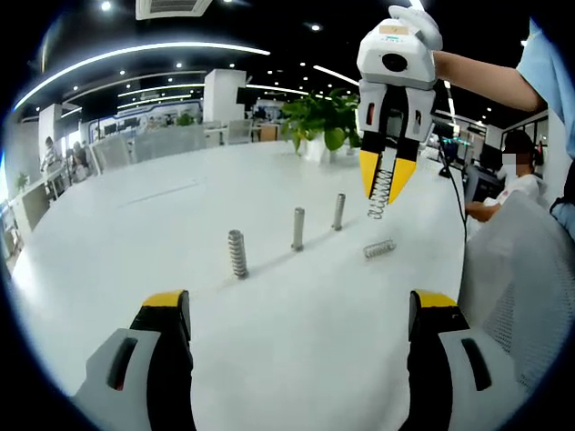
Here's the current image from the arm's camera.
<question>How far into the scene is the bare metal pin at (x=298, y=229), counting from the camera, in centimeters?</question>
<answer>approximately 24 cm</answer>
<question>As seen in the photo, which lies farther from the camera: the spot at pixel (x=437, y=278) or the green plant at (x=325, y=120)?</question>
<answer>the green plant at (x=325, y=120)</answer>
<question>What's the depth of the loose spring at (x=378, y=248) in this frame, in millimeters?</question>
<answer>approximately 240 mm</answer>
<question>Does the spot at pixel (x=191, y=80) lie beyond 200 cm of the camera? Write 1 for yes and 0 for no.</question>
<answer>1</answer>
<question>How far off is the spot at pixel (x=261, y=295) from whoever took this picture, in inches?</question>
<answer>approximately 7 in</answer>
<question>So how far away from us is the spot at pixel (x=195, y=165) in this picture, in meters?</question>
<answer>approximately 0.67 m</answer>
